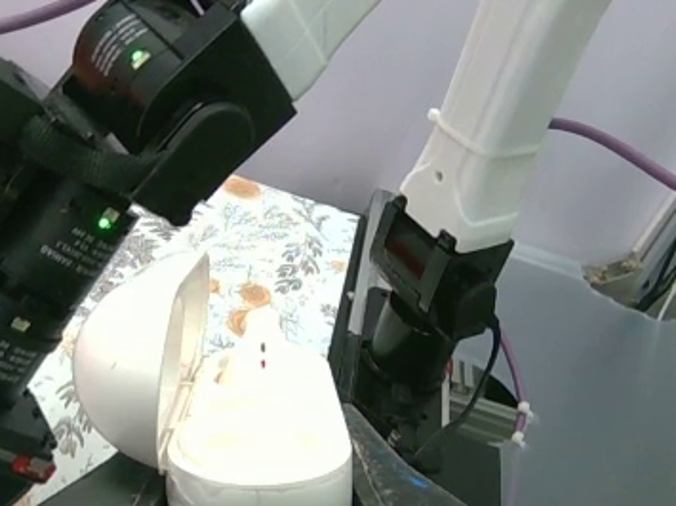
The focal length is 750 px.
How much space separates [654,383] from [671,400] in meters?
0.022

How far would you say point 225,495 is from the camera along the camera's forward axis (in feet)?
0.276

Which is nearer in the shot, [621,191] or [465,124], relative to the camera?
[465,124]

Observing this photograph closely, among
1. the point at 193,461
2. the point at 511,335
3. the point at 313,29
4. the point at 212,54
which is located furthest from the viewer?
the point at 511,335

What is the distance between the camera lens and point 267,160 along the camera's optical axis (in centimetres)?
82.7

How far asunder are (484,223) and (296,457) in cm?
39.9

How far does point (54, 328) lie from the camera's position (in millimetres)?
304

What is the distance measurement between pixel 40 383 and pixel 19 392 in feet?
0.559

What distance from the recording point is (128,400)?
0.315 ft

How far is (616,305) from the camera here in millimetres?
795

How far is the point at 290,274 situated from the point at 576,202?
336mm

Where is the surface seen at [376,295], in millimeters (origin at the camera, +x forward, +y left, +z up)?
(655, -32, -38)

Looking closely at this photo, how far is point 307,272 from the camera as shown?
67.1cm

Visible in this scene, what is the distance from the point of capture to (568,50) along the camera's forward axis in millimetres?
423

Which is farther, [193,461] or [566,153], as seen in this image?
[566,153]

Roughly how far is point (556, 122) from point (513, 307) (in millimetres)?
278

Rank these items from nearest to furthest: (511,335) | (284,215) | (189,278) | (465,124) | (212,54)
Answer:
(189,278) → (212,54) → (465,124) → (511,335) → (284,215)

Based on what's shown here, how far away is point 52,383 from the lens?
47.1cm

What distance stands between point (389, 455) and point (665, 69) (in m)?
0.717

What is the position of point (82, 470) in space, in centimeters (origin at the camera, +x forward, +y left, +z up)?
(42.2, 15.1, -12.9)

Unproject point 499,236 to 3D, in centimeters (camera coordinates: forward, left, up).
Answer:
(49.2, -10.3, 0.9)

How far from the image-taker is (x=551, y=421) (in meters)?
0.603

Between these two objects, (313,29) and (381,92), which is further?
(381,92)
